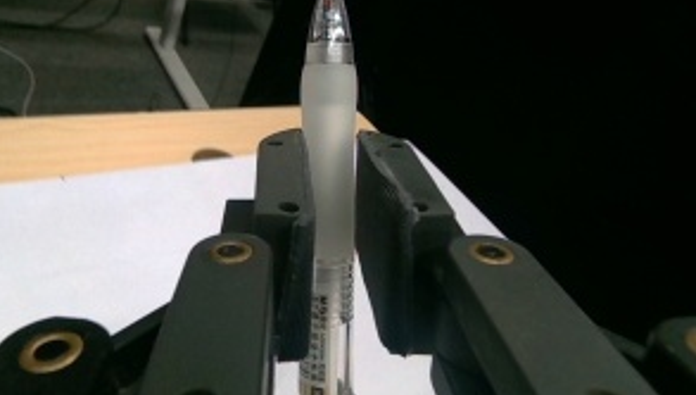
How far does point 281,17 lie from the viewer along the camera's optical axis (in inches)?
55.53

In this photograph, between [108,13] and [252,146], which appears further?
[108,13]

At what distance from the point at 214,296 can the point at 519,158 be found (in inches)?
37.35

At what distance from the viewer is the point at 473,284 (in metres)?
0.070

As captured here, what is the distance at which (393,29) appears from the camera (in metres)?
1.109

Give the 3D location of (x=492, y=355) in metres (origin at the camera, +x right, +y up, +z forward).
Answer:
(0.017, -0.019, 0.064)

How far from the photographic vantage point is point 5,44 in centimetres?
138.0

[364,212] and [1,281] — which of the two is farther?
[1,281]

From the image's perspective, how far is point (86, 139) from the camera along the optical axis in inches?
16.78

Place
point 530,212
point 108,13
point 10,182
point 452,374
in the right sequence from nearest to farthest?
point 452,374, point 10,182, point 530,212, point 108,13

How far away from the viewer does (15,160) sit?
376mm

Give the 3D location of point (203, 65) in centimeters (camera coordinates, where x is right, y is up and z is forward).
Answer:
(-50.7, 46.2, 174.6)

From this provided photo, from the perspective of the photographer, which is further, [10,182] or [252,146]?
[252,146]

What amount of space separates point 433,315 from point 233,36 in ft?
6.829

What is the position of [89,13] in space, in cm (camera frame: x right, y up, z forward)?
(-90.3, 64.4, 168.7)

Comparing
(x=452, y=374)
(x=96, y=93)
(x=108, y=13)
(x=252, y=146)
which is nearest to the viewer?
(x=452, y=374)

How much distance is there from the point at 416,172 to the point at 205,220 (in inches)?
12.73

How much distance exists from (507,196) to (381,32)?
0.443 meters

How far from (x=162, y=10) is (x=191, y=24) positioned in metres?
0.125

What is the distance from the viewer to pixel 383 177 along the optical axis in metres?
0.092

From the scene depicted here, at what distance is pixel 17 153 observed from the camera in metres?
0.382

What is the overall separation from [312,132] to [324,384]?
0.049 meters

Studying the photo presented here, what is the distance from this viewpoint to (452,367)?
0.267ft
